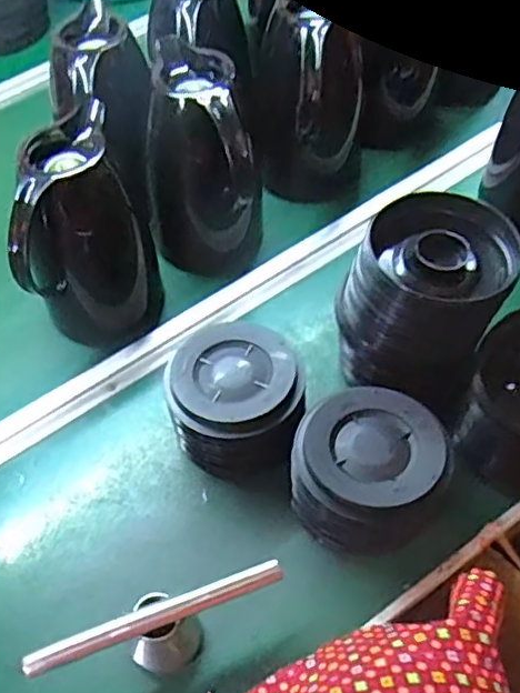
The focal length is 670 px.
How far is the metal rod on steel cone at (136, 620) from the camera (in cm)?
52.2
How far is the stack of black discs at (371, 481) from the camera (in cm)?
56.2
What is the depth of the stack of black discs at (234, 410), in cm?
61.0
